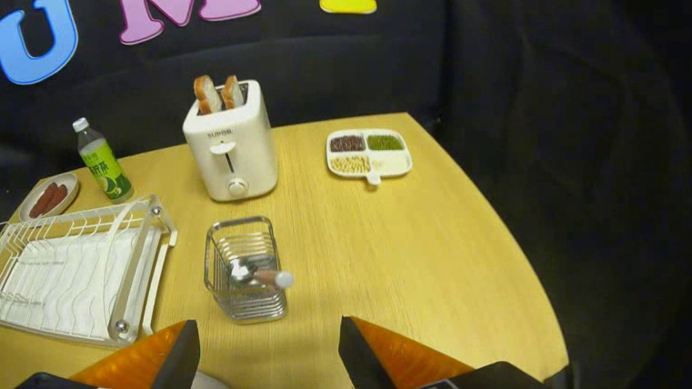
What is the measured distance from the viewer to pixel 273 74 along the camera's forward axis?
2.187 feet

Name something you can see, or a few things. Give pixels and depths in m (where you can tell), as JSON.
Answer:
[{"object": "spoon", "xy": [261, 274]}, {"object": "wooden table", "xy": [425, 269], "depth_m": 0.348}, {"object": "upright green bottle", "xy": [103, 160], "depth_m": 0.397}]

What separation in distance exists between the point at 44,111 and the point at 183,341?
0.88 metres

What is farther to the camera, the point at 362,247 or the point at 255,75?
the point at 255,75

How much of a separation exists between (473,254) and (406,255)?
3.79 inches

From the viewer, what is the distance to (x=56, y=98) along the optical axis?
0.46m

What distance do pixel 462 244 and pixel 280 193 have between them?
29.1 cm

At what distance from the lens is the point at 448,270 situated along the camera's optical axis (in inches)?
13.63

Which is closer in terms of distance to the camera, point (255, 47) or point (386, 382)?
point (386, 382)

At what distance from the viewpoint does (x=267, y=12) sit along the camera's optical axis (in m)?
0.55

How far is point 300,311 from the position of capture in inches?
11.78

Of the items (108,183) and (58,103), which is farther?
(58,103)

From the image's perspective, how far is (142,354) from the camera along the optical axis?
0.08m

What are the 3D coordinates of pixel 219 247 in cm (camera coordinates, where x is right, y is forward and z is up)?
(-13.4, 29.4, -6.6)

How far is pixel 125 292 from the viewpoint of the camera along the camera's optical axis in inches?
9.03

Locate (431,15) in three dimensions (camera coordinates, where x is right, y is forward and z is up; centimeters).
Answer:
(28.7, 68.2, 57.5)

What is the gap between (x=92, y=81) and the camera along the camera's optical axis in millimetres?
484

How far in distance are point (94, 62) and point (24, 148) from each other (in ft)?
1.39
